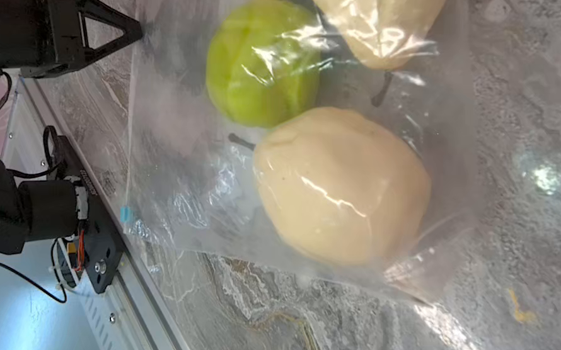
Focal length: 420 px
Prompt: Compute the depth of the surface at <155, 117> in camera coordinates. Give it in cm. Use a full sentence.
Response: The range from the camera to the surface at <155, 117> is 39.1 cm.

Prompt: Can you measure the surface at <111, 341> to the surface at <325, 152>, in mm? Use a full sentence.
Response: The segment joining the surface at <111, 341> and the surface at <325, 152> has a length of 364 mm.

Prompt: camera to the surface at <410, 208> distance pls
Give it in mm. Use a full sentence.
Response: The distance between the lens and the surface at <410, 208> is 195 mm.

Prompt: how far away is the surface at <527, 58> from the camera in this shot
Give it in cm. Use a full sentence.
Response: The surface at <527, 58> appears at a camera distance of 19.8 cm.

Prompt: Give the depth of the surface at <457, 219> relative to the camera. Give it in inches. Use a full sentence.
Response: The camera sees the surface at <457, 219> at a depth of 8.7 in.

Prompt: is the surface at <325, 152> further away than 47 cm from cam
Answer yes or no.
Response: No

